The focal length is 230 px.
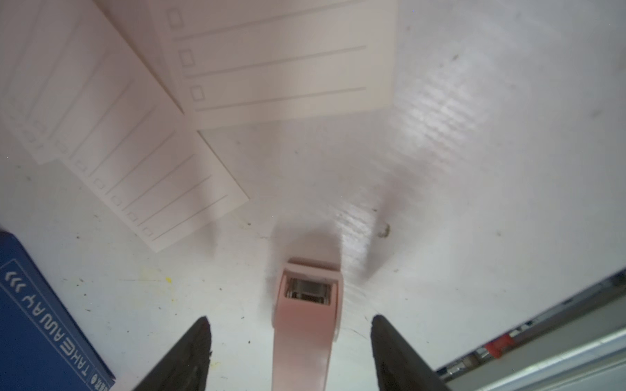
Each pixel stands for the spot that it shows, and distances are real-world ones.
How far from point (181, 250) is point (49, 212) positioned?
7.7cm

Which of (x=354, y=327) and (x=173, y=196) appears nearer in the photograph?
(x=173, y=196)

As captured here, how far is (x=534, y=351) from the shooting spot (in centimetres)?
12.9

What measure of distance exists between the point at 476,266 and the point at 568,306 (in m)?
0.046

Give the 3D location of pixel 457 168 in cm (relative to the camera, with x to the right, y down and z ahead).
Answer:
(4.7, -0.8, 8.2)

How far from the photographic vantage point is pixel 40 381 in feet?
0.537

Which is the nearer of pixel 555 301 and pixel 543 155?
pixel 543 155

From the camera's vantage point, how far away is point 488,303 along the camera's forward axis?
0.372 ft

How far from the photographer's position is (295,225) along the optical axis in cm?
10.3

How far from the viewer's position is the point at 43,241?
131 mm

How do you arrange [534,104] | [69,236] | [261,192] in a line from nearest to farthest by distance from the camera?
[534,104] < [261,192] < [69,236]

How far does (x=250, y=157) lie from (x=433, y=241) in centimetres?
7.9

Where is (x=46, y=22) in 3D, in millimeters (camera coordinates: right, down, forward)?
(-90, -55, 71)

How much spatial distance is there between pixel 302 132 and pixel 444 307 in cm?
10.4

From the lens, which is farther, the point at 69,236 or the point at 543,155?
the point at 69,236

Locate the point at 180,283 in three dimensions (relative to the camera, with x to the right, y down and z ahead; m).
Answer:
(-0.080, 0.049, 0.134)

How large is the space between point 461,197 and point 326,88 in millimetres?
59

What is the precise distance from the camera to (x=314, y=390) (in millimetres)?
107

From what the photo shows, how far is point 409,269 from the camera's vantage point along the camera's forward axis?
109mm

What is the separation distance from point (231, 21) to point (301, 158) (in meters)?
0.045

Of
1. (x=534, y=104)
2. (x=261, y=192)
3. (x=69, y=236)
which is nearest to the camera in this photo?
(x=534, y=104)

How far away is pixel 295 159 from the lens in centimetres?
8.7

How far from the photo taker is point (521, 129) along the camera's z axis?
0.241 ft
